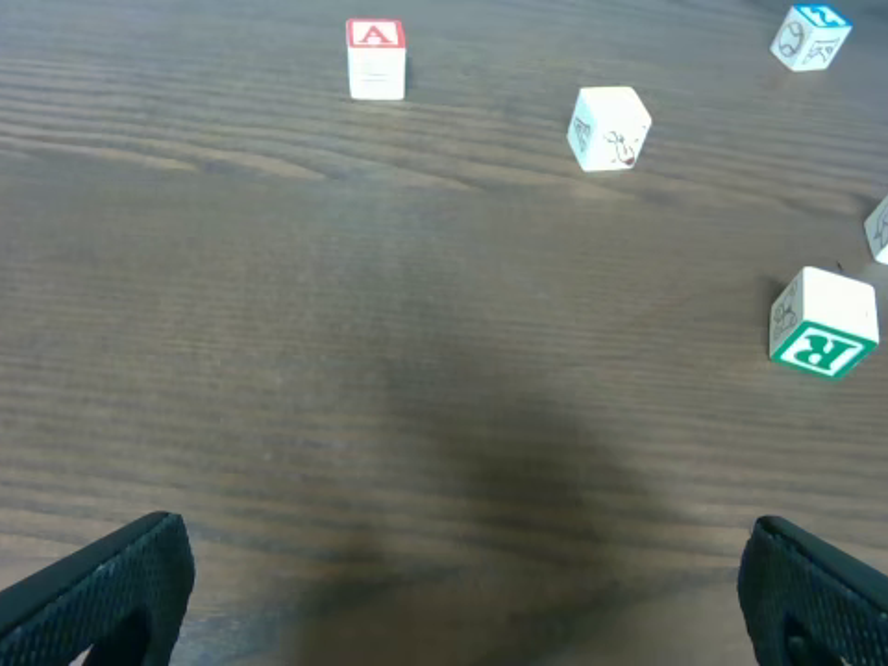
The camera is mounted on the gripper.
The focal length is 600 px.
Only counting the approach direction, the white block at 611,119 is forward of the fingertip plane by 24.2 cm.
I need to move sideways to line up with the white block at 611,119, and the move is 7.4 cm right.
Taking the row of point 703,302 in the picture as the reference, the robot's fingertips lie below it.
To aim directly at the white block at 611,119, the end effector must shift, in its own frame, up.
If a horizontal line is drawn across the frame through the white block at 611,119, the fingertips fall below it.
